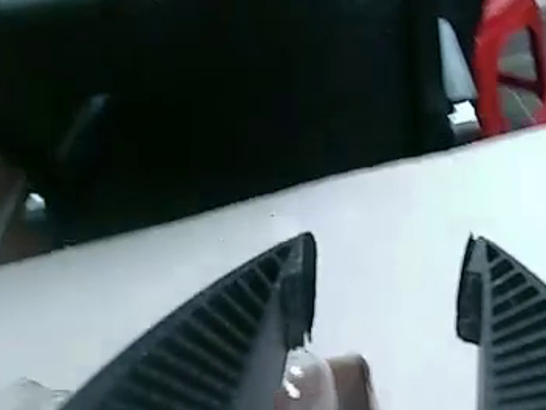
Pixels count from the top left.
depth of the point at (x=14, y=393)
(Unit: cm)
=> 46
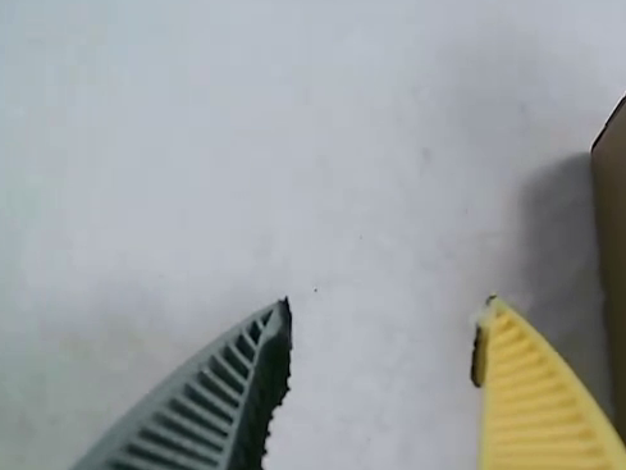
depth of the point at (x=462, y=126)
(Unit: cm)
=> 27
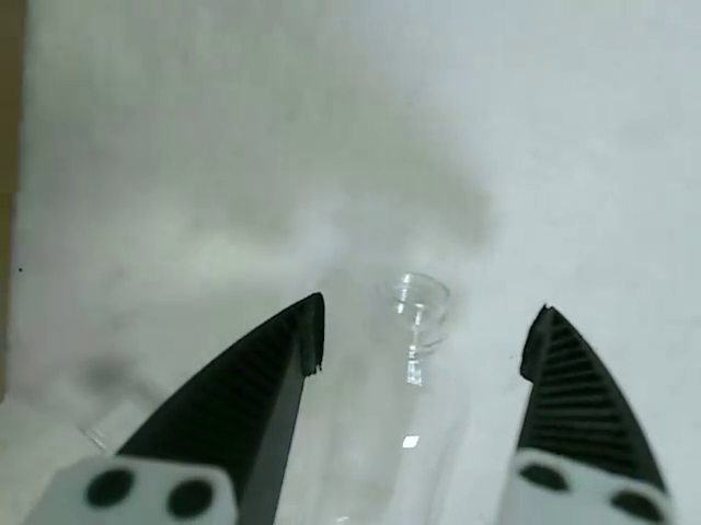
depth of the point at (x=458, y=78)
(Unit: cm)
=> 13
